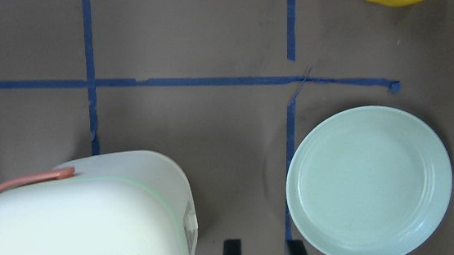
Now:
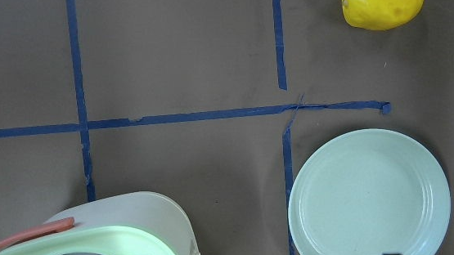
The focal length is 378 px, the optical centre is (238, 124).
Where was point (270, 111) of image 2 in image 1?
[276, 81]
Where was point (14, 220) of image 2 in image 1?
[21, 169]
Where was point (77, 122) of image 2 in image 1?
[85, 78]
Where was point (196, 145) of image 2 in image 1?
[201, 110]
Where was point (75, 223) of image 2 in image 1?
[76, 173]
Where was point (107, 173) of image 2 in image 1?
[112, 131]
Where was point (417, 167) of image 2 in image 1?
[421, 148]
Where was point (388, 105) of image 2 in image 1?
[398, 83]
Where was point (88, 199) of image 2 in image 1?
[93, 153]
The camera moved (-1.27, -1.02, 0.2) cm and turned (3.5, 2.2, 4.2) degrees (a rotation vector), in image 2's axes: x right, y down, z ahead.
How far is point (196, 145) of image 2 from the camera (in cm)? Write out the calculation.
In image 1: (201, 110)
Lens distortion: small
With the camera's turn undone = (201, 110) rotated by (-3.5, -2.2, -4.2) degrees = (186, 136)
Parallax in x = 186 - 196 = -10 px
Pixels from centre = 186 - 238 = -52 px
Depth = (focal length · move right - pixels from centre · move ahead) / parallax = (378 · (-1.27) - (-52) · 0.2) / (-10) = (-480.06 - (-10.4)) / (-10) = -469.66 / (-10) = 47.0 cm
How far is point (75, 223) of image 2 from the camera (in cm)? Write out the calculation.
In image 1: (76, 173)
Lens distortion: small
With the camera's turn undone = (76, 173) rotated by (-3.5, -2.2, -4.2) degrees = (62, 210)
Parallax in x = 62 - 75 = -13 px
Pixels from centre = 62 - 238 = -176 px
Depth = (focal length · move right - pixels from centre · move ahead) / parallax = (378 · (-1.27) - (-176) · 0.2) / (-13) = (-480.06 - (-35.2)) / (-13) = -444.86 / (-13) = 34.2 cm
